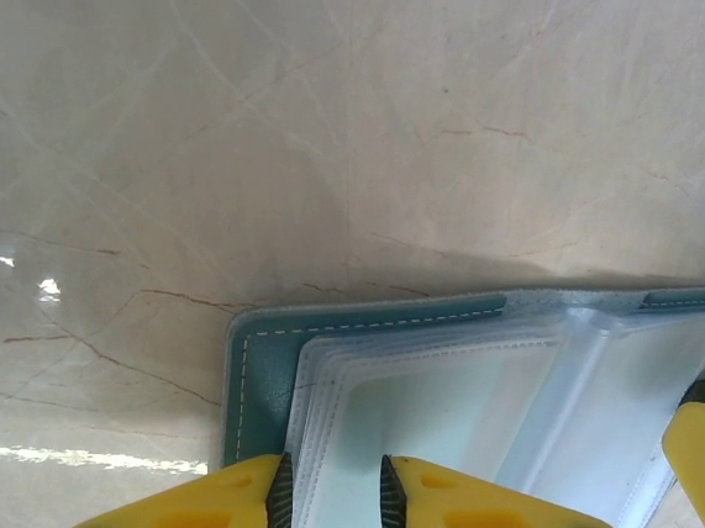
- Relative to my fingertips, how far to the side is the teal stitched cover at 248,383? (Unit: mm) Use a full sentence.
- To be in line with the teal stitched cover at 248,383, the fingertips should slide 17 mm left.
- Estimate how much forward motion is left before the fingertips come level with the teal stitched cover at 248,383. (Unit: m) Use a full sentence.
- Counting only the direction the gripper points, the teal stitched cover at 248,383 is ahead of the jaw tips by 0.010 m.
